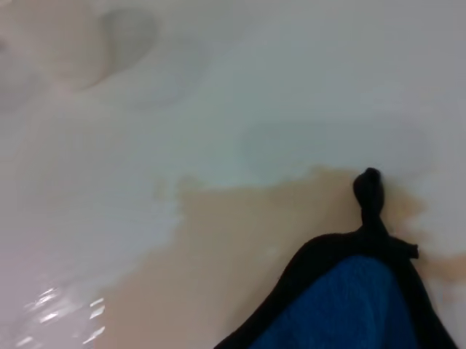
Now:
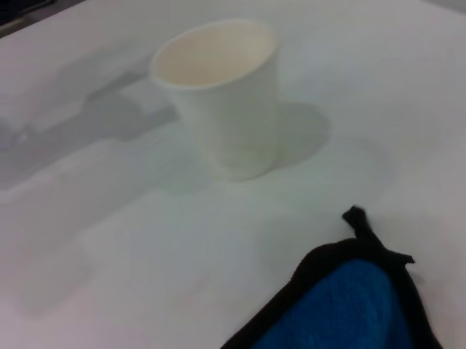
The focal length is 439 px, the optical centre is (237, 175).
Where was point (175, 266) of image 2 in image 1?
[12, 180]
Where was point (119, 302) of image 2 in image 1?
out of view
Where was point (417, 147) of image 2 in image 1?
[216, 46]
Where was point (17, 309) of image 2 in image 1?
out of view
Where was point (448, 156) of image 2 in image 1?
[239, 50]
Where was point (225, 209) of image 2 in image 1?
[55, 124]
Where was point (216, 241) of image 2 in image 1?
[47, 153]
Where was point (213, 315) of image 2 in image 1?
[42, 213]
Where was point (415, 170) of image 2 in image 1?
[212, 66]
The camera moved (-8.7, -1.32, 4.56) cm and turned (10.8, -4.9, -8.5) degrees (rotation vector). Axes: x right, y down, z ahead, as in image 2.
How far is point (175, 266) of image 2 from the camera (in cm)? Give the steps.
In image 1: (12, 180)
Lens distortion: small
Corrected for the turn = (12, 180) rotated by (-10.8, 4.9, 8.5) degrees = (51, 232)
Disparity in x = 51 - 175 = -124 px
Pixels from centre = 51 - 237 = -186 px
Depth = (focal length * move right - pixels from centre * move ahead) / disparity = (439 * (-8.7) - (-186) * 4.56) / (-124) = (-3819.3 - (-848.16)) / (-124) = -2971.14 / (-124) = 24.0 cm
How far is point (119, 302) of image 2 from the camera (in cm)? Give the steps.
In image 1: out of view, so can't triangulate
Depth by eye ≈ 23.8 cm
